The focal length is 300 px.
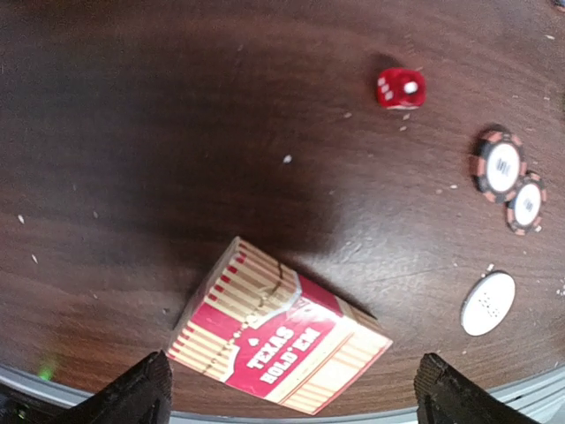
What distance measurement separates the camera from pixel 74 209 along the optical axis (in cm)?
11.7

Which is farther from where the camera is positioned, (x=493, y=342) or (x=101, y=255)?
(x=493, y=342)

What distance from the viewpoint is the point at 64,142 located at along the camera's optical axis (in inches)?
4.23

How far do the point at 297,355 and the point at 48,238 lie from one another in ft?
0.456

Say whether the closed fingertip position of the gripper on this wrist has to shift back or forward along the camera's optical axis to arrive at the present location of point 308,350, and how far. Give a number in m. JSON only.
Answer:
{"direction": "forward", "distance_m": 0.036}

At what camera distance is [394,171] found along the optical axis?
131 mm

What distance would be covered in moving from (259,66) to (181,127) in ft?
0.135

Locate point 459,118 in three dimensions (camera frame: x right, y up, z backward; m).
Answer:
(0.086, 0.051, -0.128)

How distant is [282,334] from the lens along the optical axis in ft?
0.409

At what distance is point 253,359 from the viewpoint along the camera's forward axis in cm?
12.7

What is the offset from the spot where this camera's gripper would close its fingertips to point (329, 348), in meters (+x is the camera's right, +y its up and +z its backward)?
(0.017, -0.007, -0.037)

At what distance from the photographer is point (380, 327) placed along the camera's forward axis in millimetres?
147

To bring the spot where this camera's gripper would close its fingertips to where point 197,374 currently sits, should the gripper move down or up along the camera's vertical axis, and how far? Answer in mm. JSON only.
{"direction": "down", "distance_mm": 36}

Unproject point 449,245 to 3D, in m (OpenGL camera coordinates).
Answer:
(0.088, -0.013, -0.147)

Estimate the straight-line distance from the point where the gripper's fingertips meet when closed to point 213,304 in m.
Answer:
0.045

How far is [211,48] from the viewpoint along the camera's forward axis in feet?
0.349

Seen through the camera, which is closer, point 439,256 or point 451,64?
point 451,64

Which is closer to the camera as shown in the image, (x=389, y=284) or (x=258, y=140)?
(x=258, y=140)

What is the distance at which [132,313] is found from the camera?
0.135m

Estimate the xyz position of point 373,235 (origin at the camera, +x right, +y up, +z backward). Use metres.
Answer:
(0.040, -0.007, -0.139)

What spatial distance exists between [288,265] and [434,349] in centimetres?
12.1

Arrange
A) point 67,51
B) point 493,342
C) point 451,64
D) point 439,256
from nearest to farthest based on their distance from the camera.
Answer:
1. point 67,51
2. point 451,64
3. point 439,256
4. point 493,342

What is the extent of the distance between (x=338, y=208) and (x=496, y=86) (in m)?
0.115

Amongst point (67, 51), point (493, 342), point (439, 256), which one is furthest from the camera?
point (493, 342)

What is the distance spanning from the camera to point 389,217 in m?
0.138

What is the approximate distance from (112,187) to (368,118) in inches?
4.68

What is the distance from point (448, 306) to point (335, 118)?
0.130 metres
